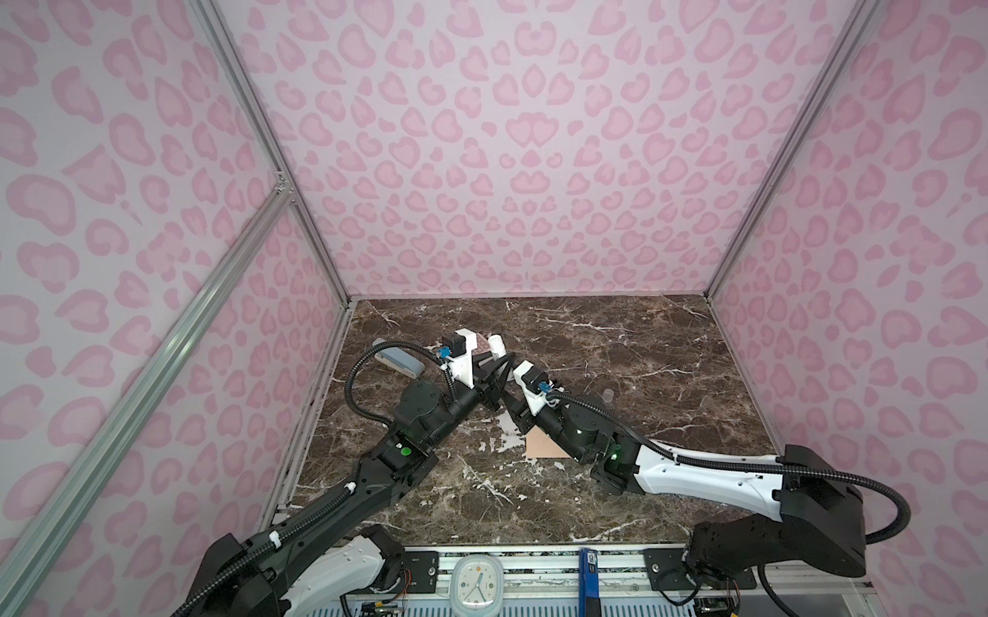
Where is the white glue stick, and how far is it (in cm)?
(497, 348), 66.4 cm
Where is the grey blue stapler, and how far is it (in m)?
(400, 359), 1.027 m
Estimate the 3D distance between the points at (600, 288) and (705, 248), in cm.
32.4
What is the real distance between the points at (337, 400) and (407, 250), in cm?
46.3
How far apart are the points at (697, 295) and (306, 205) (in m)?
1.179
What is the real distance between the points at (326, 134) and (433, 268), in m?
0.441
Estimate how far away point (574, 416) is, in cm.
55.2
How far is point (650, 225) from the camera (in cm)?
107.9
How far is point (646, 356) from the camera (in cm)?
108.2
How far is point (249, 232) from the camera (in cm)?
81.4
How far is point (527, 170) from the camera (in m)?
0.965
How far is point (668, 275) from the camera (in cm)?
122.4
